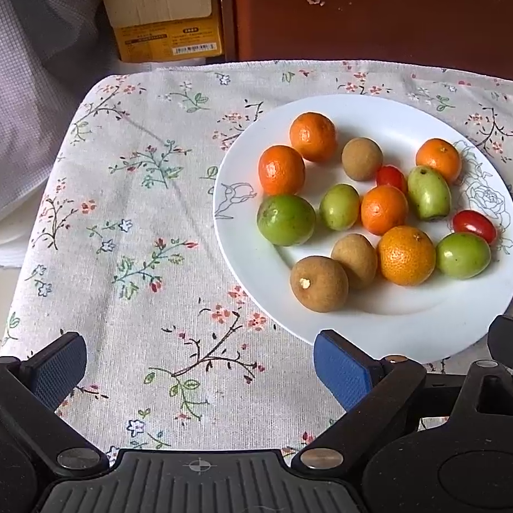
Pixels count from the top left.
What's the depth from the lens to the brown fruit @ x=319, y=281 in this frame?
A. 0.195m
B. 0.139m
A
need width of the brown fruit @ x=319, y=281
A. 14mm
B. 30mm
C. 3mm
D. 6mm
B
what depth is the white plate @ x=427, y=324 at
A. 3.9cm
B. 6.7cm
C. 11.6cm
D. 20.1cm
D
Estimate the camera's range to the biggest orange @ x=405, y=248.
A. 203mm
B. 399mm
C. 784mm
A
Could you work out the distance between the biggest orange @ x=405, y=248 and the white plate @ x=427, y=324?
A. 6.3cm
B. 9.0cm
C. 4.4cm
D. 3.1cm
C
